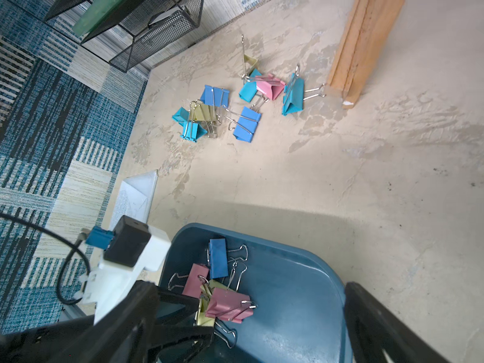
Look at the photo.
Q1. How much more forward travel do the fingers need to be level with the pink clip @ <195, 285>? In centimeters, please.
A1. Roughly 13.6 cm ahead of the tips.

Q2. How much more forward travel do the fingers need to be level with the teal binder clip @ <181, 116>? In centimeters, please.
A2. Roughly 36.6 cm ahead of the tips.

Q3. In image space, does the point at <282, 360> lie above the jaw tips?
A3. No.

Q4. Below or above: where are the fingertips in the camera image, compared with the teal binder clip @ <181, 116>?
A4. The fingertips appear below the teal binder clip @ <181, 116> in the camera image.

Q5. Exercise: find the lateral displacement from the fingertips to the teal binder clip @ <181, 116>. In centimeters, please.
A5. Probably 14.3 cm left.

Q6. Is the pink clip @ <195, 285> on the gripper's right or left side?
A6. Should be left.

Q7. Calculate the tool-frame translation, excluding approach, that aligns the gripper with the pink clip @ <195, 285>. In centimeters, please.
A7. You'd move 7.9 cm left and 17.0 cm down.

